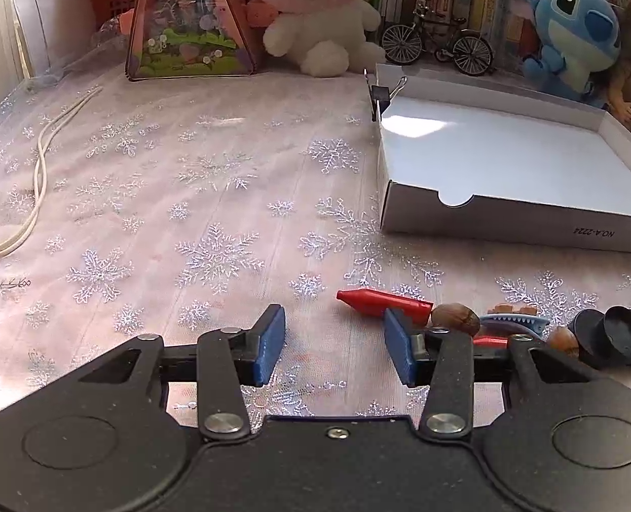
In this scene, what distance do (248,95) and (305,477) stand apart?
0.377 metres

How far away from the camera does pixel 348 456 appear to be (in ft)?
0.182

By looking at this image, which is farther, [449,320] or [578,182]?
[578,182]

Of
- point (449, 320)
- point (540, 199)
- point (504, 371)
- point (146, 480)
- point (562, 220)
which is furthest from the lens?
point (540, 199)

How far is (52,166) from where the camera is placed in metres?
0.266

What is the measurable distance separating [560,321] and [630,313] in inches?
1.74

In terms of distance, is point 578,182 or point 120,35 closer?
point 578,182

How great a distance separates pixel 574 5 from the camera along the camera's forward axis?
32.8 centimetres

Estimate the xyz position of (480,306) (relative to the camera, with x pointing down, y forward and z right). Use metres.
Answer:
(0.028, 0.185, 0.086)

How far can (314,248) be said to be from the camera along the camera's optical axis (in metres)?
0.212

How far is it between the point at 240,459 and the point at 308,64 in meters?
0.444

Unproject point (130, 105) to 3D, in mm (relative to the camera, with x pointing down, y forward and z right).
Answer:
(-158, 351, -203)

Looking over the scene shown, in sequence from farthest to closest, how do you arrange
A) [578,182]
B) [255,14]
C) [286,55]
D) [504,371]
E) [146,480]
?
[286,55] → [255,14] → [578,182] → [504,371] → [146,480]

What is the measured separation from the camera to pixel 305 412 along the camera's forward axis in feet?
0.481

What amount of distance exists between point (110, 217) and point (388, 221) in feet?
0.585

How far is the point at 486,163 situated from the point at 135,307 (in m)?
0.273

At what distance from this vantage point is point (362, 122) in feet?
1.057

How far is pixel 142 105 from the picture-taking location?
0.349 meters

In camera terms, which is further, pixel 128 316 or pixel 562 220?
pixel 562 220

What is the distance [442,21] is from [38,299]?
60.8cm

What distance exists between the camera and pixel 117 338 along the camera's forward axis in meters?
0.164

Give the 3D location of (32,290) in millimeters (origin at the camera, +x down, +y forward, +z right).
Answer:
(24, 177, -167)

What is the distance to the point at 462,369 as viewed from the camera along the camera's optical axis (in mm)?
80
